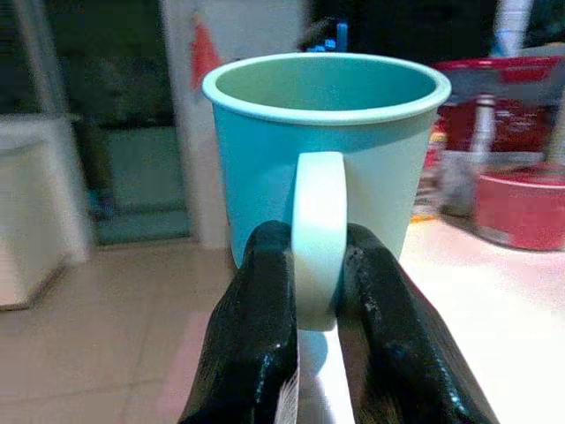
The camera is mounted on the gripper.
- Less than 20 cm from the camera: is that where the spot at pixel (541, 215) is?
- no
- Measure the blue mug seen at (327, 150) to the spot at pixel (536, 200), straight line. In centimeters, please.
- 39.2 cm
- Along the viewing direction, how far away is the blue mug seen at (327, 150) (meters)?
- I'd say 0.097 m.
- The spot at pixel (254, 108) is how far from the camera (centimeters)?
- 10.0 cm from the camera.
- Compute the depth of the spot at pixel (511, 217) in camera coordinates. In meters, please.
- About 0.408 m from the camera.
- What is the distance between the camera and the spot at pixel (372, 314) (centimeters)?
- Somewhere near 6.1 cm.
